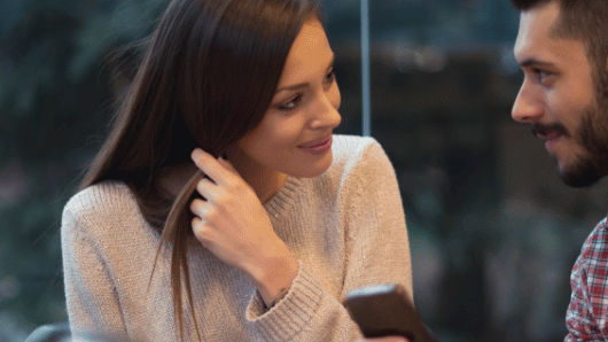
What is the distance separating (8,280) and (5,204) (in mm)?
147

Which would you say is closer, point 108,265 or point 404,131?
point 108,265

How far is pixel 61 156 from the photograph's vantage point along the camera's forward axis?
1.83 metres

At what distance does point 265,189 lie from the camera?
1307 millimetres

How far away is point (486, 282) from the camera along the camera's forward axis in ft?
6.80

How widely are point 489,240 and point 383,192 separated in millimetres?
818

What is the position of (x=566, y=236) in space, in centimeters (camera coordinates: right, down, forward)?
(57, 14, 205)

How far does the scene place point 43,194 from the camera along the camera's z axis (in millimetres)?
1807

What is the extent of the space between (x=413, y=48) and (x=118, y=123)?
30.6 inches

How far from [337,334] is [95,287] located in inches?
15.2

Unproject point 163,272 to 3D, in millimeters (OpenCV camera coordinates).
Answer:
(-189, 136, 1257)

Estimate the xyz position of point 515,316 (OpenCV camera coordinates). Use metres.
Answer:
(0.47, 0.32, 2.08)

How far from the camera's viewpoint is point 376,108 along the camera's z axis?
1.96 metres

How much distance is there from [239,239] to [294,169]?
0.46 ft

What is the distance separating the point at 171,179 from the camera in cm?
129

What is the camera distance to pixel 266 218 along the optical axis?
1.19 meters

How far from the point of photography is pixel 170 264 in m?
1.26

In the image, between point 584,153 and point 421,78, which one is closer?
point 584,153

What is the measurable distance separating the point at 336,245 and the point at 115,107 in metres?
0.53

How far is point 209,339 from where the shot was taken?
1.20 metres

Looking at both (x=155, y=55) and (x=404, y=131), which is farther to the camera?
(x=404, y=131)
